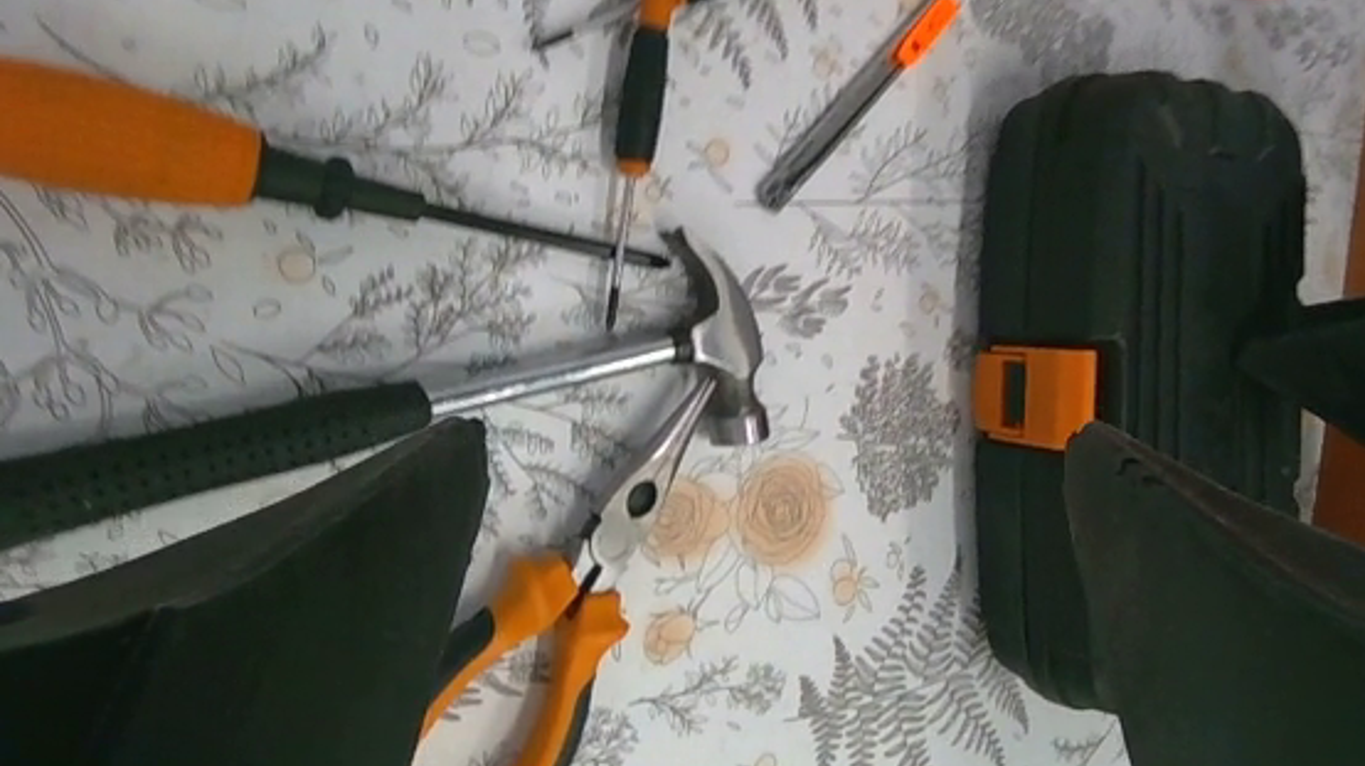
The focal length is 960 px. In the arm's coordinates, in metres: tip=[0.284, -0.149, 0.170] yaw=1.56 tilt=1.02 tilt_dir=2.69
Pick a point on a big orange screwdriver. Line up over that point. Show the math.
Big orange screwdriver: pixel (151, 134)
Where the gripper would land: (479, 385)
Error right in the image ≈ -0.079 m
Error up in the image ≈ 0.060 m
Image right, in the arm's axes = (cos(yaw), sin(yaw)) = (cos(1.56), sin(1.56)) = (0.011, 1.000)
Image up, in the arm's axes = (-sin(yaw), cos(yaw)) = (-1.000, 0.011)
Move = error right * image right + error up * image up = -0.079 * (0.011, 1.000) + 0.060 * (-1.000, 0.011) = (-0.061, -0.078) m
Target = tip + move = (0.284, -0.149) + (-0.061, -0.078) = (0.223, -0.227) m
Distance to move = sqrt((-0.061)^2 + (-0.078)^2) = 0.099 m
Lined up before moving (within 0.02 m)? 0.099 >= 0.02, so no
